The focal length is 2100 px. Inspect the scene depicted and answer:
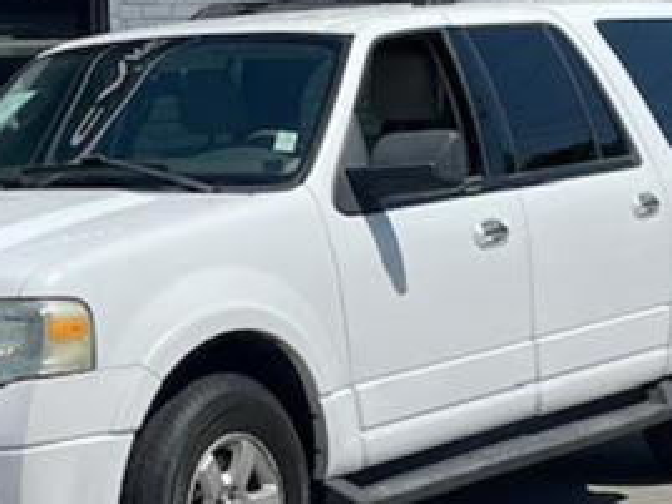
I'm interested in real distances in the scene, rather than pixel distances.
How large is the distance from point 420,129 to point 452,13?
0.63 meters

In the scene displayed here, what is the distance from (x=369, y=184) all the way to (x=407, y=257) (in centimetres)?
31

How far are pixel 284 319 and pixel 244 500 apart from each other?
58 cm

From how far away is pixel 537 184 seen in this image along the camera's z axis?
7991 mm

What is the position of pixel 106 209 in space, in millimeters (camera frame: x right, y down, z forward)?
(-723, -134, 6609)

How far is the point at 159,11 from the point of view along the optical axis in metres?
11.4

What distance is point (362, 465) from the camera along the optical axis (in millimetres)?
7066

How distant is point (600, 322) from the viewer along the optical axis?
826 cm

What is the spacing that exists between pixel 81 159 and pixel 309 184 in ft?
2.86

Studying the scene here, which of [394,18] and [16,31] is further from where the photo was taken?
[16,31]

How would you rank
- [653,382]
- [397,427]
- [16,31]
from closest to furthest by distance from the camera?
[397,427], [653,382], [16,31]

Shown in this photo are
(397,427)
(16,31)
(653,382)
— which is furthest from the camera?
(16,31)

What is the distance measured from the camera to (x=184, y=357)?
6.37m

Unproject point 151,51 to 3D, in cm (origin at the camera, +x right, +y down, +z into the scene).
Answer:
(-69, -75, 783)

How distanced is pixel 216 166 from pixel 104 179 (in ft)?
1.26

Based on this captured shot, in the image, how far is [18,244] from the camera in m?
6.21

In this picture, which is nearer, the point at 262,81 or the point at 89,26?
the point at 262,81

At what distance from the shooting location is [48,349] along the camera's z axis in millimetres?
6001

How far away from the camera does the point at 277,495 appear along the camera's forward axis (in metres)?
6.70

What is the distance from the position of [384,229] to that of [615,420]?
171 cm

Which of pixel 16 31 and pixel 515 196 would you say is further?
pixel 16 31

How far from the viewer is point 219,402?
6439mm

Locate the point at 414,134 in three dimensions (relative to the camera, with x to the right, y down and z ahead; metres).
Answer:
(0.27, -0.40, 7.25)
